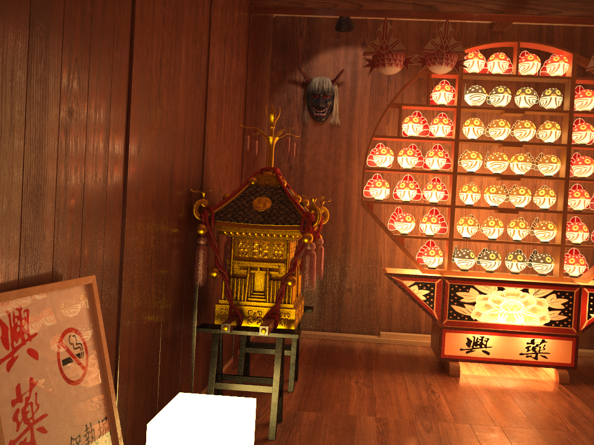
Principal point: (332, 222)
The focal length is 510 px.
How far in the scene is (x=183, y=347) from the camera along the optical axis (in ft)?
7.75

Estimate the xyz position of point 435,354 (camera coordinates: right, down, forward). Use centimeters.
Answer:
(68, 87, 340)

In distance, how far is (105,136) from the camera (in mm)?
1547

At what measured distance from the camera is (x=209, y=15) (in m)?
2.47

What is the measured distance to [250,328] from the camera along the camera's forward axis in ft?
7.57

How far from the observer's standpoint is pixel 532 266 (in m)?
3.47

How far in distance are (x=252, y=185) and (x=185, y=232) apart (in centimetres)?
40

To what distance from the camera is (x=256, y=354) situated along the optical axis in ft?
11.4

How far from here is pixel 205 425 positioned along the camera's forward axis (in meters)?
1.58

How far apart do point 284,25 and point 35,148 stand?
3.20 metres

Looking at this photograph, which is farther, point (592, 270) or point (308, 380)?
point (592, 270)

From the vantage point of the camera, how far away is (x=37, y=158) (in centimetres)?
123

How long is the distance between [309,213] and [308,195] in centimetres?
175

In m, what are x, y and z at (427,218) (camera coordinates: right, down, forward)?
(0.63, -0.03, 3.43)

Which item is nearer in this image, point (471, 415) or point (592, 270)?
point (471, 415)

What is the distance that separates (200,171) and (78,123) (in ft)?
3.53

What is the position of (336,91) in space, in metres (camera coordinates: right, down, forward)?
(0.03, -1.03, 4.03)

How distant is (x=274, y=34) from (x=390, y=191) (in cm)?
156

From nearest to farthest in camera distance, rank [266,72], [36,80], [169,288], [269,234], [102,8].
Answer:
[36,80]
[102,8]
[169,288]
[269,234]
[266,72]

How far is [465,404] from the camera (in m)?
2.75

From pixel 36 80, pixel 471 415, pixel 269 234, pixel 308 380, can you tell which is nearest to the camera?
pixel 36 80

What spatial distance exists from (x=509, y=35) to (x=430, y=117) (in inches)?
34.2

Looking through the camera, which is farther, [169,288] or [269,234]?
[269,234]
